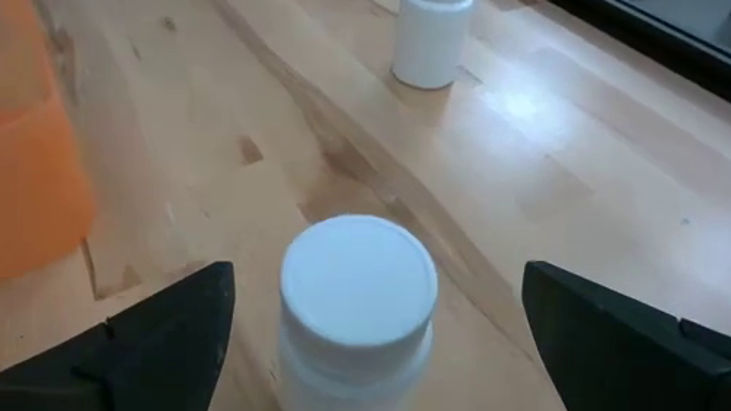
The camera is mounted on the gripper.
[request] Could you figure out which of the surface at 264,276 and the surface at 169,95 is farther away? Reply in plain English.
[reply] Comparing how far the surface at 264,276 and the surface at 169,95 are from the camera, the farther is the surface at 169,95.
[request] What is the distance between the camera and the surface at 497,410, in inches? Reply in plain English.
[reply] From where the picture was taken, the surface at 497,410 is about 6.2 in away.
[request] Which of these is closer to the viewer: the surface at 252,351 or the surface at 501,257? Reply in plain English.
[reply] Of the surface at 252,351 and the surface at 501,257, nearest the camera position is the surface at 252,351.
